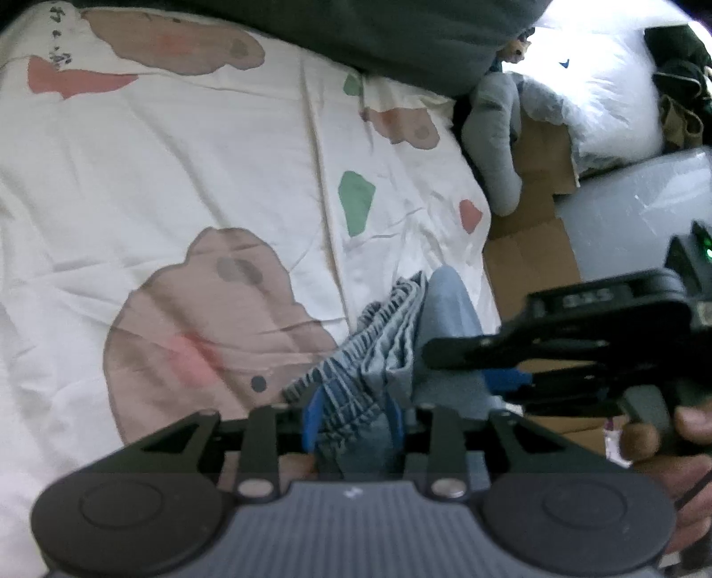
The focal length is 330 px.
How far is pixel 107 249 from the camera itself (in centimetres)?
14.6

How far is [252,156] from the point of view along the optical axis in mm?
243

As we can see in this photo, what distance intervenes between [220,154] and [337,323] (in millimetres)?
172

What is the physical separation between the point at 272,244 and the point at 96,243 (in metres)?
0.133

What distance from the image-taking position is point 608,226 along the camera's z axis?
0.644 m

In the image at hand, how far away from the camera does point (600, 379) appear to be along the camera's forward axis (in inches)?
6.05

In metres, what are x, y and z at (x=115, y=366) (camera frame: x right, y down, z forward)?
(-0.121, 0.025, 0.137)

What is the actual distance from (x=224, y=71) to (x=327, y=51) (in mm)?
198

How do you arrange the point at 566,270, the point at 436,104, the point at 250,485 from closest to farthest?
the point at 250,485 → the point at 436,104 → the point at 566,270

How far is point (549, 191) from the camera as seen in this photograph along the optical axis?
0.700 meters

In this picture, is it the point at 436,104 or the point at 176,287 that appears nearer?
the point at 176,287

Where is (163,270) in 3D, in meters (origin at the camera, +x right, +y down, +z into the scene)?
(-0.113, -0.028, 0.175)

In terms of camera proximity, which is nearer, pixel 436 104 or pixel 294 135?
pixel 294 135

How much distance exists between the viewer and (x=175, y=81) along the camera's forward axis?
0.624 feet

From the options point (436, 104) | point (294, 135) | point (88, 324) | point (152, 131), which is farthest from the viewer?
point (436, 104)

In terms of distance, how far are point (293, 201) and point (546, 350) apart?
0.728 feet

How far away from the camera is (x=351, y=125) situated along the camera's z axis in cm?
35.5

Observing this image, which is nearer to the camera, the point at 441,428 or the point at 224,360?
the point at 441,428

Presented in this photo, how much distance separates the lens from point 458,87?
0.478 m

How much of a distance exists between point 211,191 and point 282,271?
82 mm

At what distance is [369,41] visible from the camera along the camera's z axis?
14.00 inches

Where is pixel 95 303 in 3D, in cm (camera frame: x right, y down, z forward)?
(-13.4, -0.7, 13.6)

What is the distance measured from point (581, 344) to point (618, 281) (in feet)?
0.128
